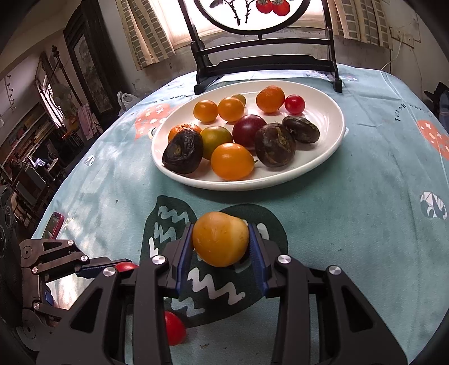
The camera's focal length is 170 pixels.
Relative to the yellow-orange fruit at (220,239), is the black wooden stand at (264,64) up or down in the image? up
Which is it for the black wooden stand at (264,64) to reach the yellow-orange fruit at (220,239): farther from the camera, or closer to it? closer
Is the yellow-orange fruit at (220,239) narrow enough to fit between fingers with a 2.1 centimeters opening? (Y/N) N
